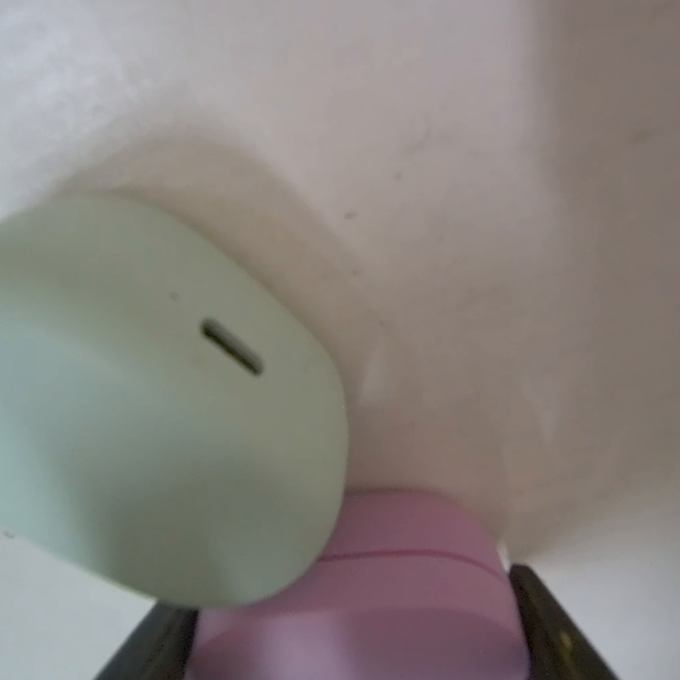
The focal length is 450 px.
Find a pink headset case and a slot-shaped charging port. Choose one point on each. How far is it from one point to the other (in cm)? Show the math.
Pink headset case: pixel (363, 630), depth ≈ 6.9 cm
Slot-shaped charging port: pixel (232, 347), depth ≈ 5.7 cm
Offset in the image plane ≈ 4.4 cm
Depth offset = 6.9 − 5.7 = 1.2 cm
Distance = √(offset in the image plane² + depth offset²) = √(4.4² + 1.2²) = 4.6 cm
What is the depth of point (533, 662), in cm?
6.8
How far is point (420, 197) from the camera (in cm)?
6.5
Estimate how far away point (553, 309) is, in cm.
7.4
